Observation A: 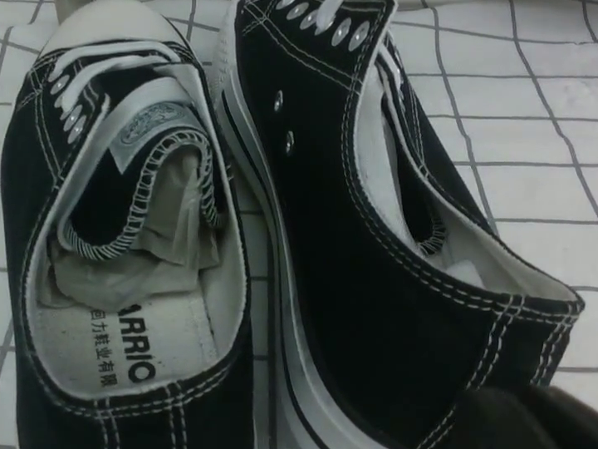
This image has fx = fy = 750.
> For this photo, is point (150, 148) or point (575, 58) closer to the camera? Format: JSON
{"value": "point (150, 148)"}
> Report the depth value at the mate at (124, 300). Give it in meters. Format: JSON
{"value_m": 0.236}
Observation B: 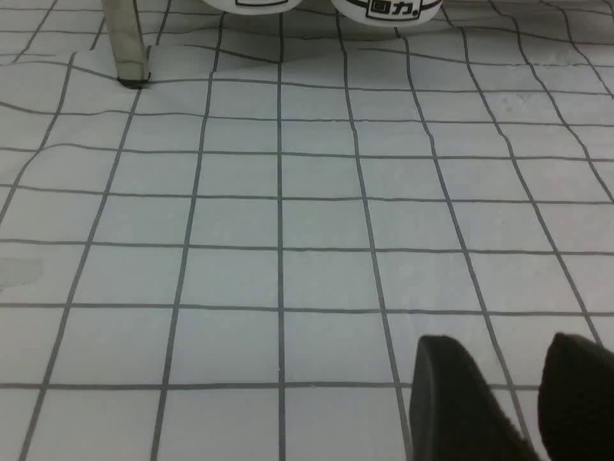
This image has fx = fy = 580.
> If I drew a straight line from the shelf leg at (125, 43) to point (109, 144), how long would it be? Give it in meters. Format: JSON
{"value_m": 0.071}
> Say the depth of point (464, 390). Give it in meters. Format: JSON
{"value_m": 0.095}
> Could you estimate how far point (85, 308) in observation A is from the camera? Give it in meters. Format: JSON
{"value_m": 0.230}
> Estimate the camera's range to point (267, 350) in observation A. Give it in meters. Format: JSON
{"value_m": 0.264}
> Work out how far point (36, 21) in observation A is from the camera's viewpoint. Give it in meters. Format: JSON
{"value_m": 0.432}
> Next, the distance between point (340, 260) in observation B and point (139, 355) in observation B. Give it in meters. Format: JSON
{"value_m": 0.105}
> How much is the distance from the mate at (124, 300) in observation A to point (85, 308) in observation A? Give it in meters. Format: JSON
{"value_m": 0.013}
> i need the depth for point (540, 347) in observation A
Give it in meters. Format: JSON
{"value_m": 0.181}
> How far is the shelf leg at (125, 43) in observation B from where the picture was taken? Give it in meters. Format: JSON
{"value_m": 0.364}
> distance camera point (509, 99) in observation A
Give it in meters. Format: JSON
{"value_m": 0.406}
